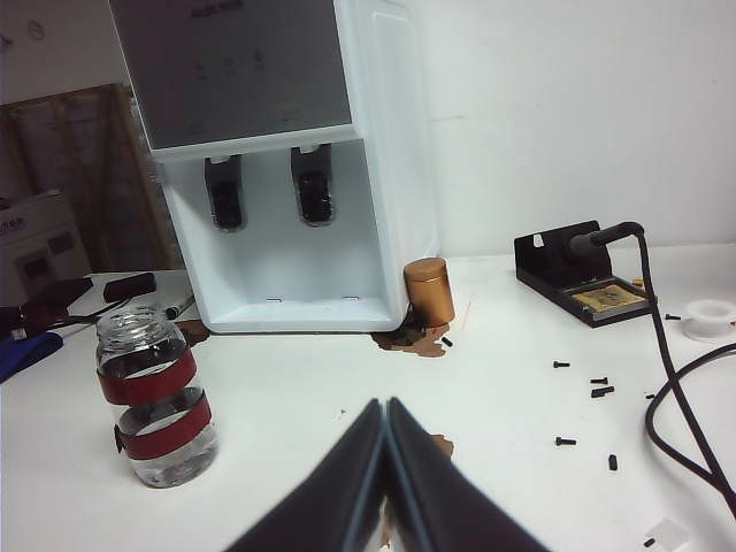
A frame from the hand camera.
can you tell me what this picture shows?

a white tabletop with a water dispenser, a banded glass jar, a soldering iron in its stand and some small black screws scattered around, with dark gripper fingers in the foreground.

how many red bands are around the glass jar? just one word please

two

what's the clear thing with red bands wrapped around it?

a glass jar

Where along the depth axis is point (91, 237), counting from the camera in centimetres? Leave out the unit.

241.5

